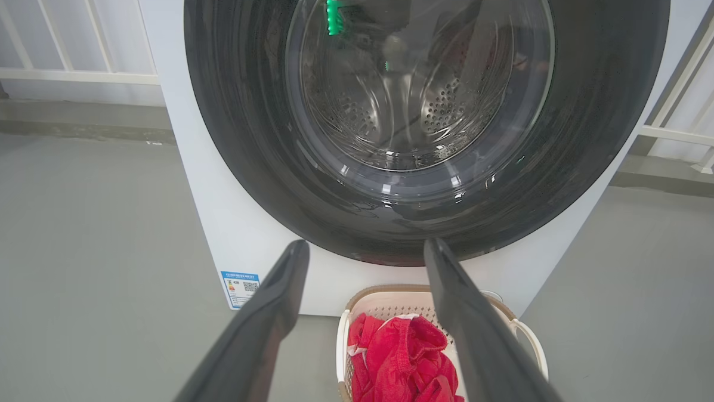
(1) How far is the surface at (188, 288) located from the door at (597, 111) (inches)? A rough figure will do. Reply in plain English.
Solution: Looks like 31 inches.
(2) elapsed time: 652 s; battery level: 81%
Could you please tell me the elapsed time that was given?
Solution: 652 seconds
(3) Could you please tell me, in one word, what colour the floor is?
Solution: Grey
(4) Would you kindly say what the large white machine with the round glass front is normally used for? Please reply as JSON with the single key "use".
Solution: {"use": "washing clothes"}
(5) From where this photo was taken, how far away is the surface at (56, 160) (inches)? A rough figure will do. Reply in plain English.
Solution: 37 inches from the camera.
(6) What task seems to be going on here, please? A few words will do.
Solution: Doing the laundry
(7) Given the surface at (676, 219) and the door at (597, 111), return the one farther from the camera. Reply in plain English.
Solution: The surface at (676, 219) is deeper.
